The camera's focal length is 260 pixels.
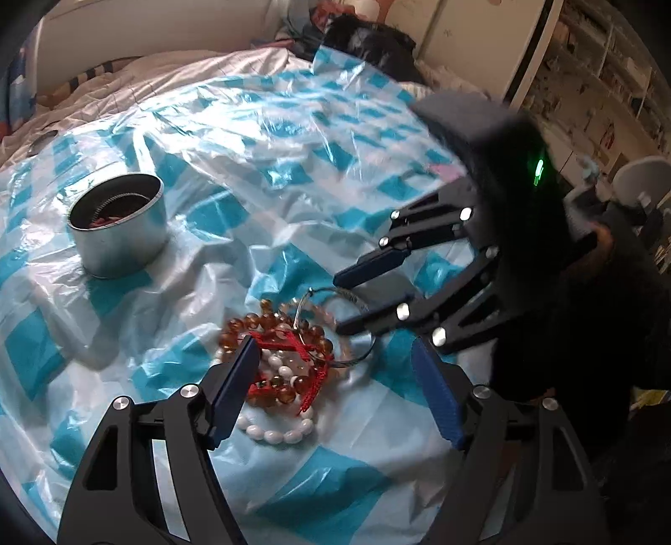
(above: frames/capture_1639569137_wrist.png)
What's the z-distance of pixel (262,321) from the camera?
165 millimetres
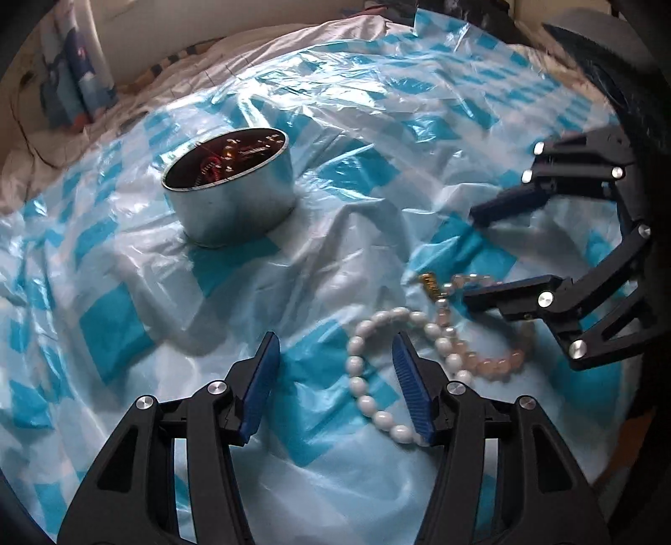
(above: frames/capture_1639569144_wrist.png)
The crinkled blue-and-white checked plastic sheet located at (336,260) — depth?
149 millimetres
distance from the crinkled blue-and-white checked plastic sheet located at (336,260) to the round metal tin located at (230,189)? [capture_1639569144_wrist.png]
75 millimetres
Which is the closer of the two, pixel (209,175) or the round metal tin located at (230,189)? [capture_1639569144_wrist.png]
the round metal tin located at (230,189)
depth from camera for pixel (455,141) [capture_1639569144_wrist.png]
202 millimetres
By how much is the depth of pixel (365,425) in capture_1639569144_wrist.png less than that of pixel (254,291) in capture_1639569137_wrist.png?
95 millimetres
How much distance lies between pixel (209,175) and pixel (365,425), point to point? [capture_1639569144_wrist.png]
193 millimetres
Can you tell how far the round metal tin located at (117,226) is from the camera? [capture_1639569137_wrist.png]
135 millimetres
